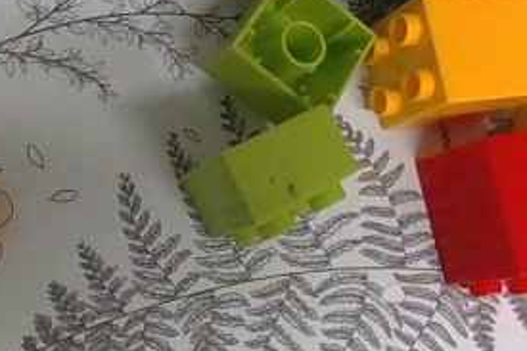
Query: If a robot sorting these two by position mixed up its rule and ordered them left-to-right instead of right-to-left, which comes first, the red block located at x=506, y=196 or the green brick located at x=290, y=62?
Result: The green brick.
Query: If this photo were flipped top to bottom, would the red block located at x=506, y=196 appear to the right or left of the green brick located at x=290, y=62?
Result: Right.
